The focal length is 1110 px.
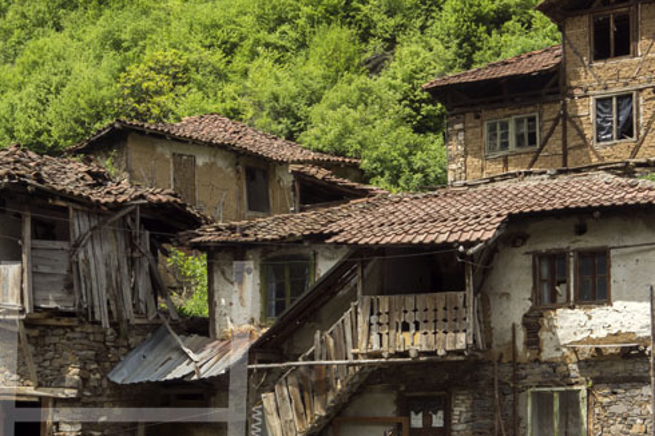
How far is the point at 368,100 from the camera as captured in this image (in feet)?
137

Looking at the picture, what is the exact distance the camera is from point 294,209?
32.3 m

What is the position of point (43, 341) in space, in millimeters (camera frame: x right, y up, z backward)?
(-5952, -2587, -22983)

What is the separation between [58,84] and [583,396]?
3360 cm

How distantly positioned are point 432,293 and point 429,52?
22.3 m

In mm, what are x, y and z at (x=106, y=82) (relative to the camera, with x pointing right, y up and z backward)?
(-8910, 5452, -44757)

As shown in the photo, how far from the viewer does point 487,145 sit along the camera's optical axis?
32506 mm

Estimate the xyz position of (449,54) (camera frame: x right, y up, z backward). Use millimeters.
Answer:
(4609, 6166, -42392)

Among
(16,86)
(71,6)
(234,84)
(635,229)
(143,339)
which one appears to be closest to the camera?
(635,229)

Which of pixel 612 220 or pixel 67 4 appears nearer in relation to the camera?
pixel 612 220

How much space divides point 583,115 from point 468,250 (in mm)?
12675

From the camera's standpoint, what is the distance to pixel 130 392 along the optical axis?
24.0 m

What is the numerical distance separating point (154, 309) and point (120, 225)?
216cm

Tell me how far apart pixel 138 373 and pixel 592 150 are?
14644 millimetres

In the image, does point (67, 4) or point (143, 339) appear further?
point (67, 4)

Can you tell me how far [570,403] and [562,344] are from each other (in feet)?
3.69

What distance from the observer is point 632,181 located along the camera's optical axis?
2241 cm

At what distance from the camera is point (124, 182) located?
25.6m

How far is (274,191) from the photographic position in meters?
32.6

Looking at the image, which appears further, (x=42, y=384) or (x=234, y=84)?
(x=234, y=84)

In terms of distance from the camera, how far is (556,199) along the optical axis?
835 inches

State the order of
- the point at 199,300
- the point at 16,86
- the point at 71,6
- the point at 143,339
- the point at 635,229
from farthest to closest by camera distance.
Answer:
the point at 71,6
the point at 16,86
the point at 199,300
the point at 143,339
the point at 635,229

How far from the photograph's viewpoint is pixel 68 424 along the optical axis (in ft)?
74.0
